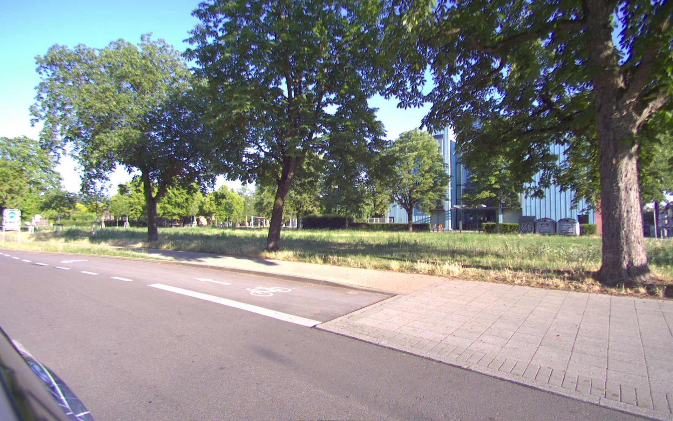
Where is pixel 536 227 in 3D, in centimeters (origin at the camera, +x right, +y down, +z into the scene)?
(1746, 151, 2970)

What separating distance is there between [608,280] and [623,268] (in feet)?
1.10

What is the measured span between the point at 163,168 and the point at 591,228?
115ft

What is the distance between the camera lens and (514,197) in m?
30.4

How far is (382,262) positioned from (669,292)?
19.5 ft

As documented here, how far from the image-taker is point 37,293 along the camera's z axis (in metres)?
7.21

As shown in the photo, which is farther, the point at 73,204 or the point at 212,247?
the point at 73,204

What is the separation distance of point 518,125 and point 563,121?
1.89m

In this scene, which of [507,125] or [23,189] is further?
[23,189]

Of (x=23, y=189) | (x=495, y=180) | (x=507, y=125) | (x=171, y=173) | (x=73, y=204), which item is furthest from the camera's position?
(x=23, y=189)

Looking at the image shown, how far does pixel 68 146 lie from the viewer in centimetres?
1643

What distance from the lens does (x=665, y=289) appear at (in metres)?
5.78

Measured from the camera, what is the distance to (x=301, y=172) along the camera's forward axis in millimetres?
15183

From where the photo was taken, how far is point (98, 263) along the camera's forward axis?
1240 centimetres

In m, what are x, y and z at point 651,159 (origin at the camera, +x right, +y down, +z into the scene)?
(6.72, -1.03, 7.35)

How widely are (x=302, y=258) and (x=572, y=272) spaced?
7187 millimetres

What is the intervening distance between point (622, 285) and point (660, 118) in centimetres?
299

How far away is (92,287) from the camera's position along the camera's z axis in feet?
25.1

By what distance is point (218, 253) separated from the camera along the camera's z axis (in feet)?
45.8

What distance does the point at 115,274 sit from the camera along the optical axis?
960 cm

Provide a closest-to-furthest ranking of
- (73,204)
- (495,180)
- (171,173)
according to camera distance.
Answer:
(171,173) < (495,180) < (73,204)

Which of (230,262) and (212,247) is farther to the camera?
(212,247)

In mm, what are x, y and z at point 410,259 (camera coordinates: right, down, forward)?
(2400, 1467, 10638)
